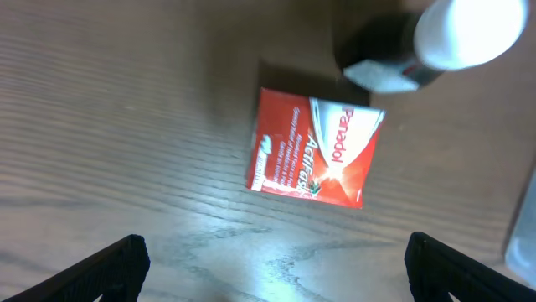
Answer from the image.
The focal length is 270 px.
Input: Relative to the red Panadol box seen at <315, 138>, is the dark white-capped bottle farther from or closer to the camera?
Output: closer
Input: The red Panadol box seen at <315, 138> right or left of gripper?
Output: right
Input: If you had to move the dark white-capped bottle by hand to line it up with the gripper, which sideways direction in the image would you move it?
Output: left
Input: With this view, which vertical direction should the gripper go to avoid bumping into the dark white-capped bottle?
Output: down
